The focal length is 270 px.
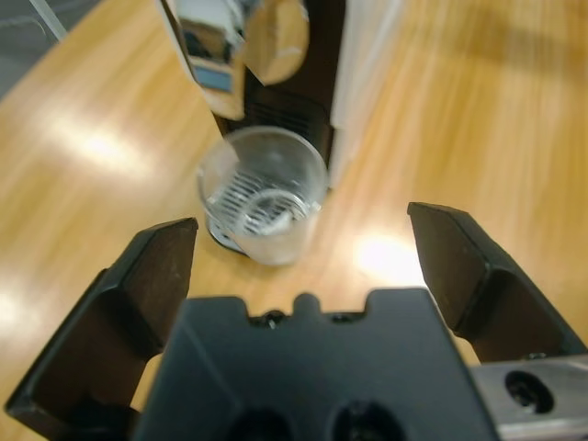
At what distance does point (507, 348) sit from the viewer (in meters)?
0.07

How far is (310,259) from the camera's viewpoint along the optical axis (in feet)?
0.82

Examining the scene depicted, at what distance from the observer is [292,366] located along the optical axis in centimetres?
4.6

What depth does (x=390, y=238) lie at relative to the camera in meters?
0.26

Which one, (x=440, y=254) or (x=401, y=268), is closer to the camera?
(x=440, y=254)

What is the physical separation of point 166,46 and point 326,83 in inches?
12.86

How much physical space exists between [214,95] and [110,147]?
0.23 m

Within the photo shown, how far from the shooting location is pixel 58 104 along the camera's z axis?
1.032ft

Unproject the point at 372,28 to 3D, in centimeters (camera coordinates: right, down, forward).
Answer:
(3.5, -10.0, 12.9)

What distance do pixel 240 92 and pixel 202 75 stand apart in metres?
0.02

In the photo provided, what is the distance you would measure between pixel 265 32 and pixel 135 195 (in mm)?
227

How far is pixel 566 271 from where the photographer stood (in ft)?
0.81

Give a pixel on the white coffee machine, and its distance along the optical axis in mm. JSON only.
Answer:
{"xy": [276, 65], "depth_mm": 122}

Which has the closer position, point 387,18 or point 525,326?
point 525,326

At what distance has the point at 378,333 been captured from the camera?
51 millimetres

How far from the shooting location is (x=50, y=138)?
298mm

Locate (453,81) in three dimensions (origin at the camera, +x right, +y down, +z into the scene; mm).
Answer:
(182, -186, 322)

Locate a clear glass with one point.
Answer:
(265, 194)

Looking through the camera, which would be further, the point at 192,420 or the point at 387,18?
the point at 387,18
